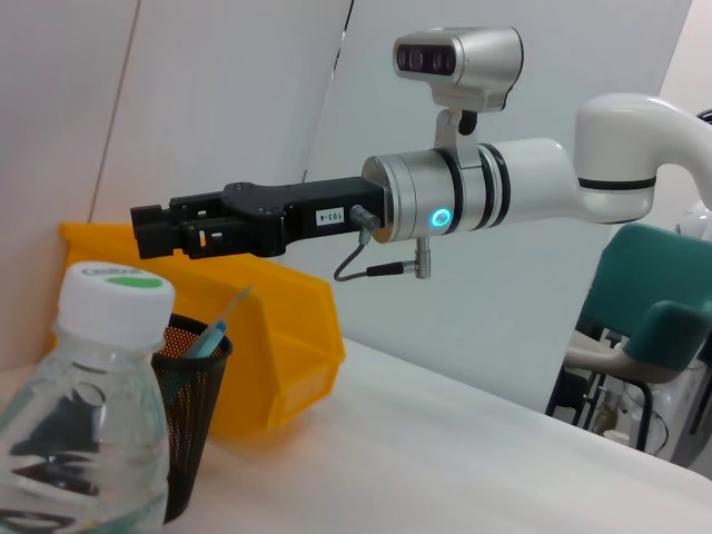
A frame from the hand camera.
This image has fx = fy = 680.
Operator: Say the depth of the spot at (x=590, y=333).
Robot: 1890 mm
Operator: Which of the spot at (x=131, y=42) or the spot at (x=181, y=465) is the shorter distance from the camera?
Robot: the spot at (x=181, y=465)
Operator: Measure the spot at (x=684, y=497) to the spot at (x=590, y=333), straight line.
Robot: 1249 mm
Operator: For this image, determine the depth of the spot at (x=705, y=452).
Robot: 1909 mm
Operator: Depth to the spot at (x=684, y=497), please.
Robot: 687 mm
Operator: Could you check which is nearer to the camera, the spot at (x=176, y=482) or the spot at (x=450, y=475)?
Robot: the spot at (x=176, y=482)
